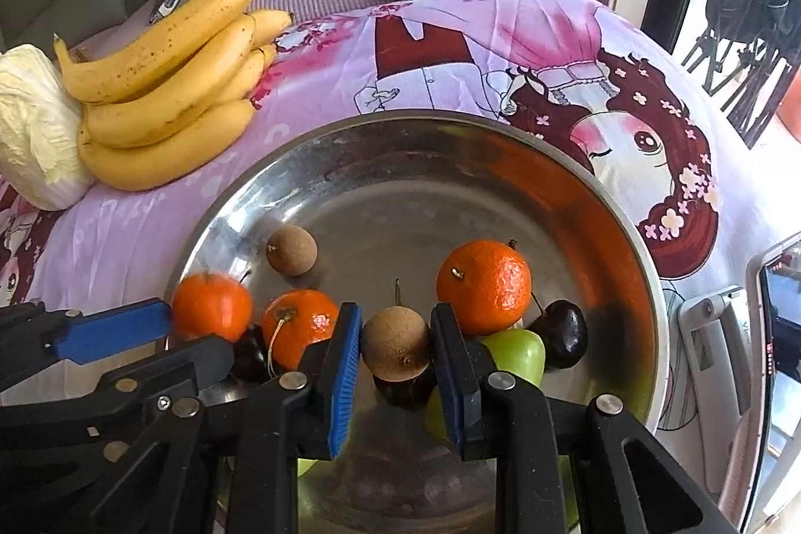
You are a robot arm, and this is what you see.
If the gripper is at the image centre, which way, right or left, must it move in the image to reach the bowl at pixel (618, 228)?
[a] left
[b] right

[b]

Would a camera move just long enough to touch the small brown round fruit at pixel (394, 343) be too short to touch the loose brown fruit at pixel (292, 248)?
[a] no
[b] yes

[b]

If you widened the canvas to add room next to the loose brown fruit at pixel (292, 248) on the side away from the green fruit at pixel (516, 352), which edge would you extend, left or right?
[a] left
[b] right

[a]

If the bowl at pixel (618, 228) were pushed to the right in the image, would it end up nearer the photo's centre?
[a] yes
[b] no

[b]

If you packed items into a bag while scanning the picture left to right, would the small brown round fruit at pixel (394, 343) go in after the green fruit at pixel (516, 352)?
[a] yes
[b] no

[b]

